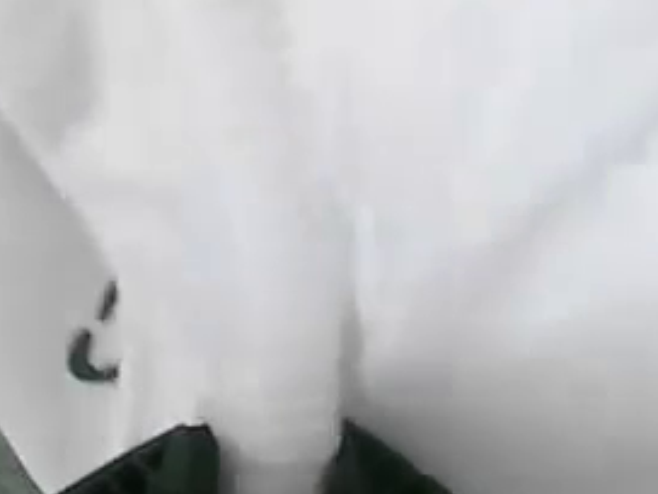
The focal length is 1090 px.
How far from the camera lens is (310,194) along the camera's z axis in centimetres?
11.1

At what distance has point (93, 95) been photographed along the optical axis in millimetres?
109

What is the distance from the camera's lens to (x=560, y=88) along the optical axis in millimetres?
103

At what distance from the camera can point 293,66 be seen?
0.346 feet

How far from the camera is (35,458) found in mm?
141

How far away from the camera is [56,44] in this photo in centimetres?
10.7

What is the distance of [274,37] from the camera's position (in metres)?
0.104

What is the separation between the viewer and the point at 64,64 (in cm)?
10.8
